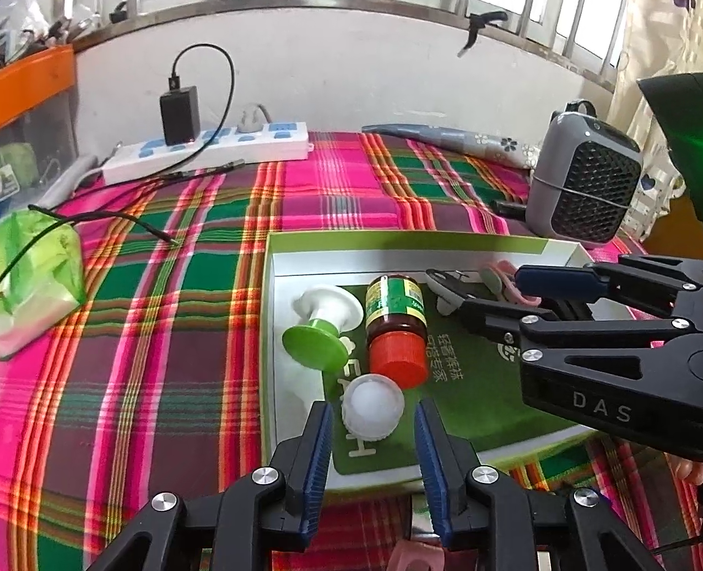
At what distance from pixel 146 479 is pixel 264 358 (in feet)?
0.278

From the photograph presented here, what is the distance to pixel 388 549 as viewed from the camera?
0.356 ft

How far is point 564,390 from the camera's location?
8.3 centimetres

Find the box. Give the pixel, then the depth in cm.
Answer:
[284, 257], 20.8 cm

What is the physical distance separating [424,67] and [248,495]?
634mm

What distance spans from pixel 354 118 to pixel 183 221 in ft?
1.303

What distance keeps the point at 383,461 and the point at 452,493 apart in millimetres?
78

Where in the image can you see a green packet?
(33, 279)

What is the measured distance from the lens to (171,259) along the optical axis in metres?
0.228

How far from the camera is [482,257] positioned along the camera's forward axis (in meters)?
0.230

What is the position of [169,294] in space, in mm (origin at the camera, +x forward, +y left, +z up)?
(201, 120, -3)

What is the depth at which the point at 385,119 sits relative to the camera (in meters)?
0.561

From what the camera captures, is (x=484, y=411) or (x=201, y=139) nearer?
(x=484, y=411)

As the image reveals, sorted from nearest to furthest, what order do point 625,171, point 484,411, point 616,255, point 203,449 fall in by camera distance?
point 203,449
point 484,411
point 625,171
point 616,255

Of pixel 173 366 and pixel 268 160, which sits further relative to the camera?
pixel 268 160

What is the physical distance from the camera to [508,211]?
317mm

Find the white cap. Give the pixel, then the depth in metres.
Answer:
(373, 406), 0.138 metres

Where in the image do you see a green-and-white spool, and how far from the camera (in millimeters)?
(319, 324), 158 millimeters

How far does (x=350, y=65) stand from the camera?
0.480 metres

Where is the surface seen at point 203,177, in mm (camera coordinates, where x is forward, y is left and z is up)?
(328, 159, 119)

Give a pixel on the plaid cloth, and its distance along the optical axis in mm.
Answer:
[151,335], 178 mm

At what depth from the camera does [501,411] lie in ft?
0.522
